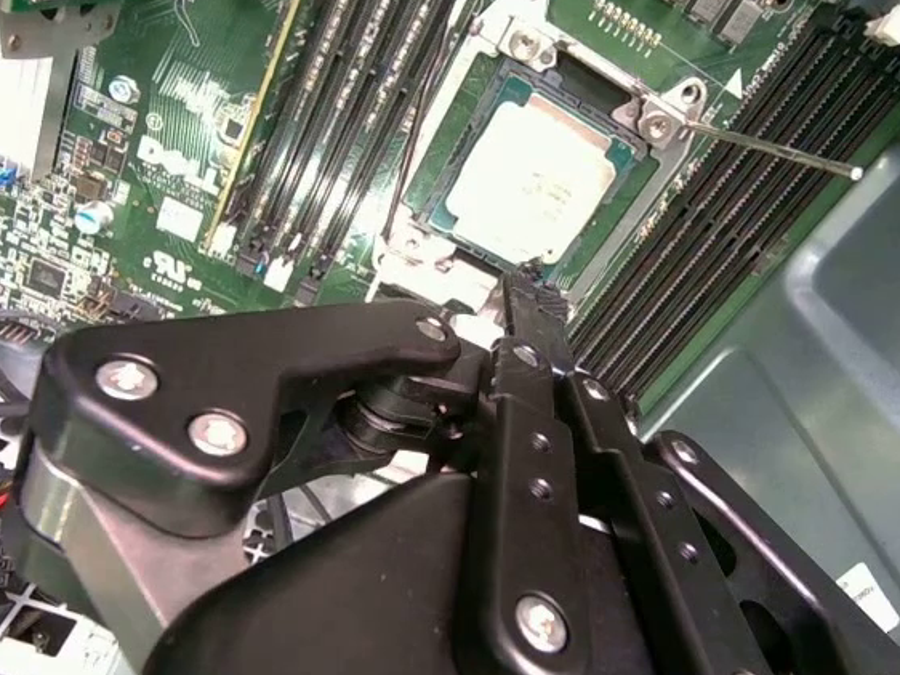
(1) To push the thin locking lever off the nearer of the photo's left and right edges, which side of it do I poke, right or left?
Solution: left
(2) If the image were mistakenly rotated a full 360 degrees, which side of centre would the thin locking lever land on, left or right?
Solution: right
